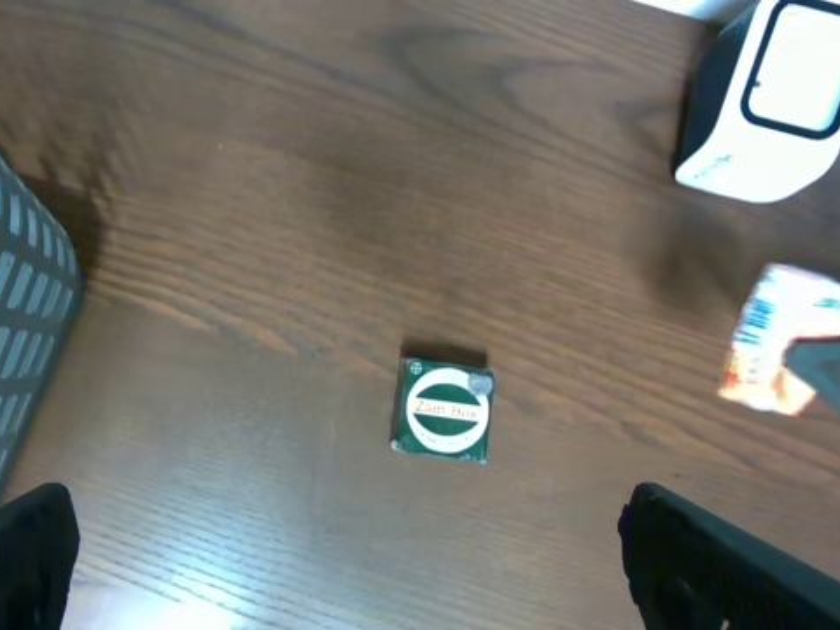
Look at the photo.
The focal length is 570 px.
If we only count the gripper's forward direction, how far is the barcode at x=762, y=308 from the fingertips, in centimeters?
Approximately 19.5 centimeters
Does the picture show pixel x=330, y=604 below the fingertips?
Yes
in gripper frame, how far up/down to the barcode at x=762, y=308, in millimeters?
Down: 53 millimeters
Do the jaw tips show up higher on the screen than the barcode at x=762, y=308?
No
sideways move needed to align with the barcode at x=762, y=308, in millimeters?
Right: 219 millimeters
